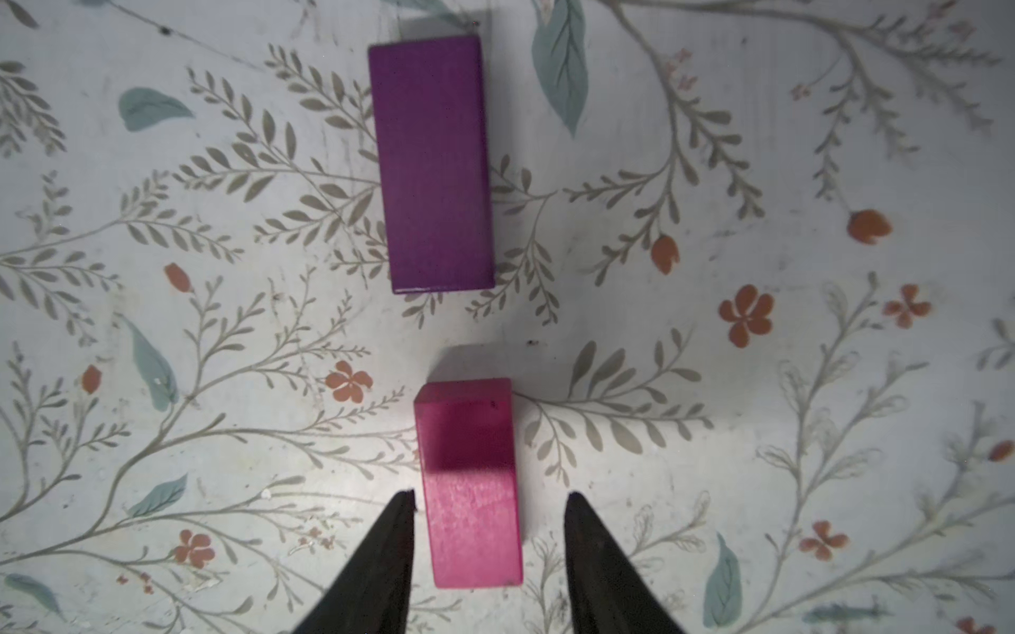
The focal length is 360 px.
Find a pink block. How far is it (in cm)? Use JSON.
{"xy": [463, 410], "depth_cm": 10.2}
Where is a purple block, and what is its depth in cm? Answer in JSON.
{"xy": [424, 75], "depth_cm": 9.0}
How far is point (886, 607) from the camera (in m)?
0.123
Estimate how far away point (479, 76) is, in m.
0.089
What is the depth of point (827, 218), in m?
0.103
